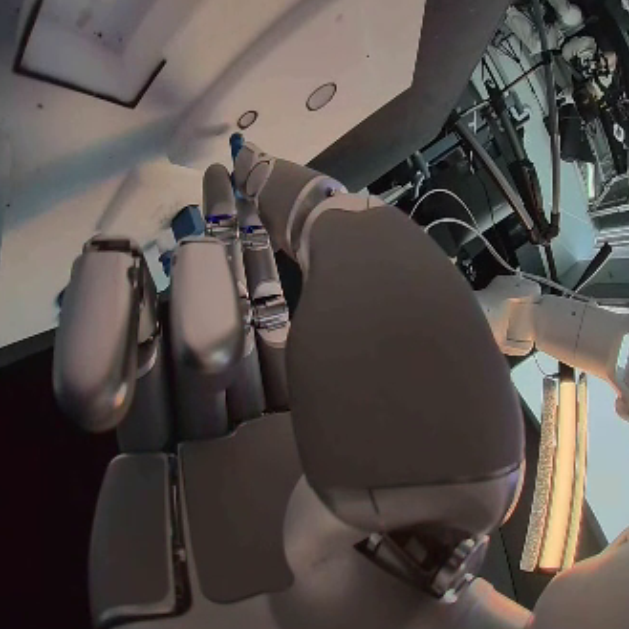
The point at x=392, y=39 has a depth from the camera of 12.4 cm.
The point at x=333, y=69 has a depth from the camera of 12.1 cm.
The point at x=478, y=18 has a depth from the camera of 13.6 cm.
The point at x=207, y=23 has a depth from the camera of 6.1 cm.
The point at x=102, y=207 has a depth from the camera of 11.0 cm.
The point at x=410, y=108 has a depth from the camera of 26.8 cm.
